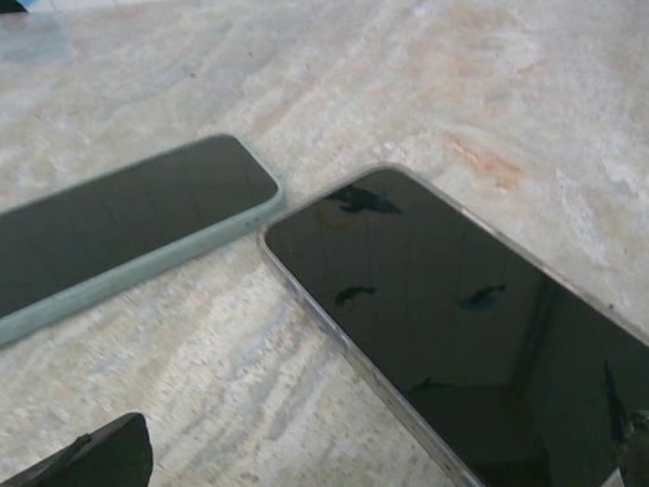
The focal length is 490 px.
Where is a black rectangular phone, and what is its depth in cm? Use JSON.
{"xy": [491, 359], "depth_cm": 15.0}
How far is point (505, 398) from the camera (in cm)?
14.1
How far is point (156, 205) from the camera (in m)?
0.214
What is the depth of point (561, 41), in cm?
32.7
